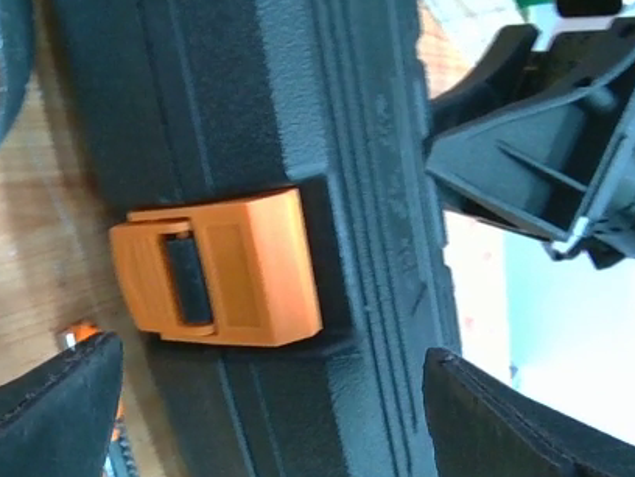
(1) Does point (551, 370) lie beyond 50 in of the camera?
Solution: no
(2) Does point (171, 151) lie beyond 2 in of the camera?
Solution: yes
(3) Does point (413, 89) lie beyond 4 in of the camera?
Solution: yes
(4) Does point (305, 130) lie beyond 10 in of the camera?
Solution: no
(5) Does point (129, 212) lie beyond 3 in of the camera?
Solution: yes
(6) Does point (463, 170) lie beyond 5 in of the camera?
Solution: yes
